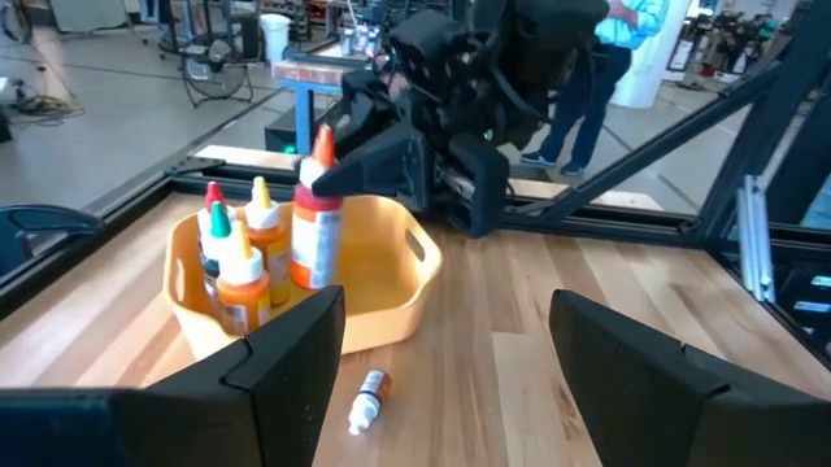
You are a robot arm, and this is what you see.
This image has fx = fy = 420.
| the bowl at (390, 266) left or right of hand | left |
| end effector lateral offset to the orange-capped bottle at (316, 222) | 8.4 cm left |
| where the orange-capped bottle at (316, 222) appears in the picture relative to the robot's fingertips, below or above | above |
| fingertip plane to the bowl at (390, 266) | 31.4 cm |
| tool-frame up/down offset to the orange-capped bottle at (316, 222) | 3.8 cm down |
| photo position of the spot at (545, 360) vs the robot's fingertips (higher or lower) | lower |
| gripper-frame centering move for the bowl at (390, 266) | 4.1 cm left, 12.7 cm down |
